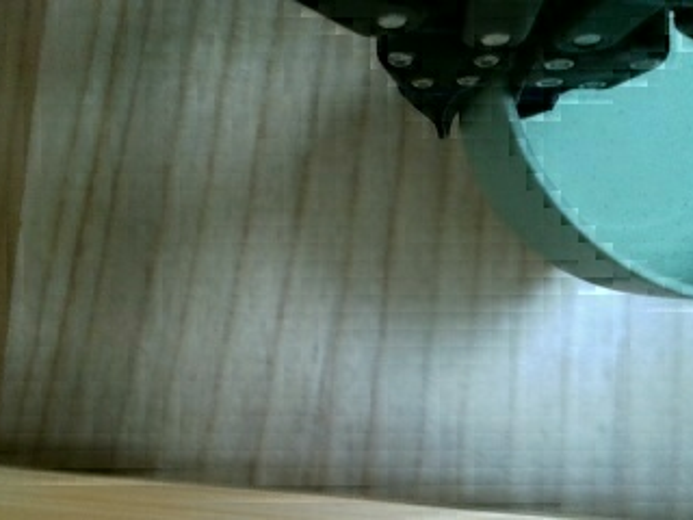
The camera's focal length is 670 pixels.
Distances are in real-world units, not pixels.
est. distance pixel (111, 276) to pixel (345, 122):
4.6 in
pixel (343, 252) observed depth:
11.0 in
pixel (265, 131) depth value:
11.2 in
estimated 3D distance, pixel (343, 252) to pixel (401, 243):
1.0 in
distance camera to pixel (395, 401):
10.8 in
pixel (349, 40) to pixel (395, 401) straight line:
6.1 in
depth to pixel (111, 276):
10.8 in
